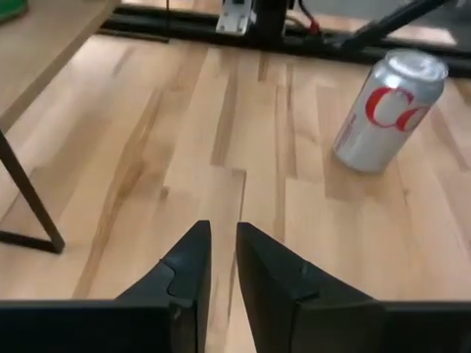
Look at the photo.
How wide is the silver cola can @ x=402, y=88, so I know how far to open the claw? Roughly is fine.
64mm.
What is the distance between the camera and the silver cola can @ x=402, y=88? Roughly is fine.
285mm.
